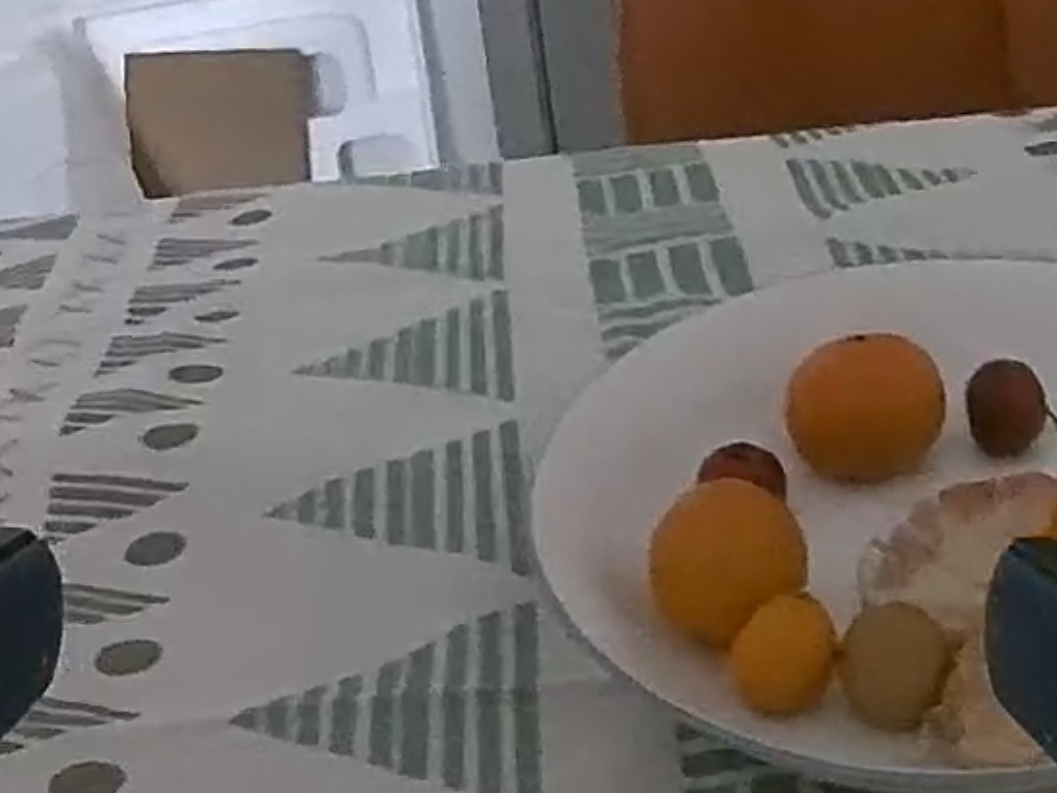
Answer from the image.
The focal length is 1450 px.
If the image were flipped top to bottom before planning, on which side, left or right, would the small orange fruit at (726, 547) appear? right
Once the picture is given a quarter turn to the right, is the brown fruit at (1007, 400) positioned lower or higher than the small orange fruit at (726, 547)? lower
